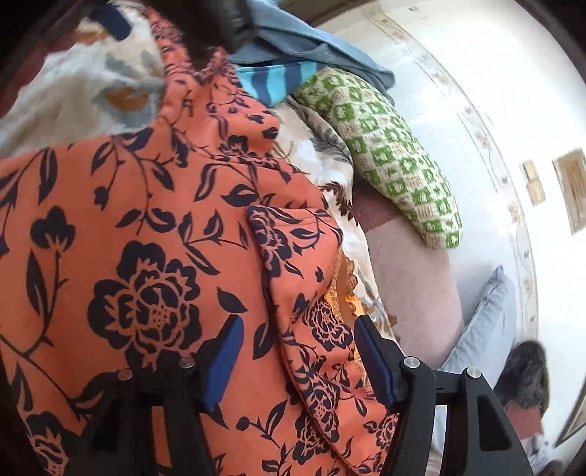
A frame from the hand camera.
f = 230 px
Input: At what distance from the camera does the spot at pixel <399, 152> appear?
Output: It's 38.4 cm away.
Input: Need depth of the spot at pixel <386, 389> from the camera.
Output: Roughly 6.4 cm from the viewpoint.
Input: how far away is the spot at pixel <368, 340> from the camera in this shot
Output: 9.1 cm or so.
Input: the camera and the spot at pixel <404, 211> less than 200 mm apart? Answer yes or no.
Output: no
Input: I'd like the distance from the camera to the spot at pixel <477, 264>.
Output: Close to 63.2 cm.
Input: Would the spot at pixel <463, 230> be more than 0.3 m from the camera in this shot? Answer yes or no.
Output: yes
